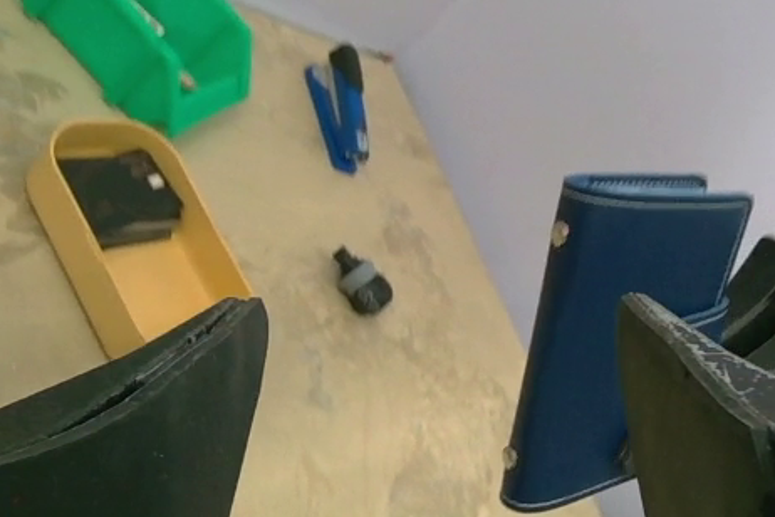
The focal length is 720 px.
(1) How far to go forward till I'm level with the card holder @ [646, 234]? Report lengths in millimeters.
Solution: 52 mm
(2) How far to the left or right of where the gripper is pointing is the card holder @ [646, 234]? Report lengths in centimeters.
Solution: Right: 5.8 cm
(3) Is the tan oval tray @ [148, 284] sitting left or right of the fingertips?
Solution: Left
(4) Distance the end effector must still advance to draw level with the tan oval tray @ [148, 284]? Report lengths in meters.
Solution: 0.212 m
